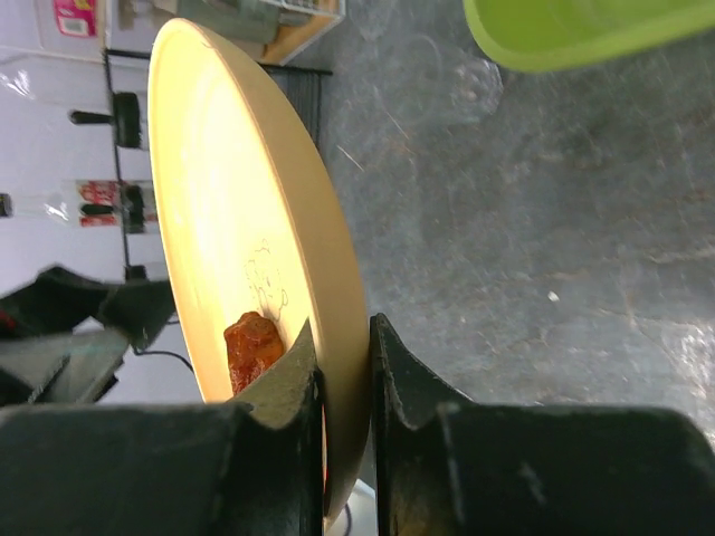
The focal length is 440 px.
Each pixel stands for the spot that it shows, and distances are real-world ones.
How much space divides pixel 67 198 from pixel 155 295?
332mm

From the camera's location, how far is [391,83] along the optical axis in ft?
1.490

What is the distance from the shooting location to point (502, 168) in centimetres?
34.7

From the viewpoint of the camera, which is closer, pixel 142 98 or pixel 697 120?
pixel 697 120

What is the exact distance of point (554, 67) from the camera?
0.215 meters

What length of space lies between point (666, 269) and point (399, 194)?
26.3cm

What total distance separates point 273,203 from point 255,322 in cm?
5.5

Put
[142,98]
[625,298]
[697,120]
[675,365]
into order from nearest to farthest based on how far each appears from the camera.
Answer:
[697,120]
[675,365]
[625,298]
[142,98]

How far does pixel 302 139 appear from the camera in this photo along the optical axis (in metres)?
0.108

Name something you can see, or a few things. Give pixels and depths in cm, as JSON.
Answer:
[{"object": "yellow plate", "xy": [240, 190], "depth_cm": 19.1}, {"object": "dark-grey kitchen counter", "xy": [536, 246], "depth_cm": 32.8}]

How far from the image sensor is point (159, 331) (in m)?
0.347

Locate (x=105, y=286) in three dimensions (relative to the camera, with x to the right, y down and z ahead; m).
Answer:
(-0.198, 0.014, 0.343)

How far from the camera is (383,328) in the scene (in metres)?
0.124

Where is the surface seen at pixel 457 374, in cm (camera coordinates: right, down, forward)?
(9.8, 10.2, 42.0)

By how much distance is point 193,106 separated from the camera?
19.0 cm

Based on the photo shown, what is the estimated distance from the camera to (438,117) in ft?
1.315

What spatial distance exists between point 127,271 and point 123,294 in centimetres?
28.1

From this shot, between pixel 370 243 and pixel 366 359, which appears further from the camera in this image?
pixel 370 243
